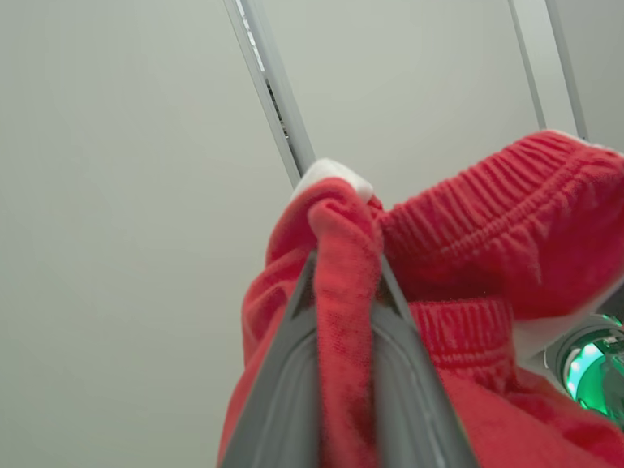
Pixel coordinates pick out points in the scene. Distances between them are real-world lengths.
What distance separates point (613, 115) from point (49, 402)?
147.2 centimetres

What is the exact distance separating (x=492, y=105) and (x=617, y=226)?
122.1 cm

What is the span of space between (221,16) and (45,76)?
0.306 m

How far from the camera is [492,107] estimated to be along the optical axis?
3.794 feet

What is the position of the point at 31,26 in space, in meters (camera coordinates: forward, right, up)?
(0.577, -0.391, 0.290)

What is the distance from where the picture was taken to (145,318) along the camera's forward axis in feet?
2.155

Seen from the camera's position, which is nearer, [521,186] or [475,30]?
[521,186]

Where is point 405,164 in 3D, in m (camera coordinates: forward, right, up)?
(0.974, 0.234, 0.175)

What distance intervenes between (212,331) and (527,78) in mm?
1253

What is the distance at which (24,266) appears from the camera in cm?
57.6

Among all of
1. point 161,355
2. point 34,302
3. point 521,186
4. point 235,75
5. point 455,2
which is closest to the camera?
point 521,186

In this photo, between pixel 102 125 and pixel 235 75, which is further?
pixel 235 75

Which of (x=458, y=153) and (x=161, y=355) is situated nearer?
(x=161, y=355)

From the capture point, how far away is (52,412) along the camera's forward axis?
22.99 inches

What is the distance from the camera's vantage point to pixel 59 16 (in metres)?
0.594

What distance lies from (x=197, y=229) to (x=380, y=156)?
1.499 feet

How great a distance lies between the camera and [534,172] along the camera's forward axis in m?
0.098

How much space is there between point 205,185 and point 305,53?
0.351 metres

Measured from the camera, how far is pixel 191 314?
0.697 meters

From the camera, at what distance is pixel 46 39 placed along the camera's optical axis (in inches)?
23.14

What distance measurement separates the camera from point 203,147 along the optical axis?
28.15 inches

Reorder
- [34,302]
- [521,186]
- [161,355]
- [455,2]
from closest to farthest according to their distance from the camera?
[521,186]
[34,302]
[161,355]
[455,2]

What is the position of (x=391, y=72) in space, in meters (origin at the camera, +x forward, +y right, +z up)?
(0.944, 0.194, 0.394)
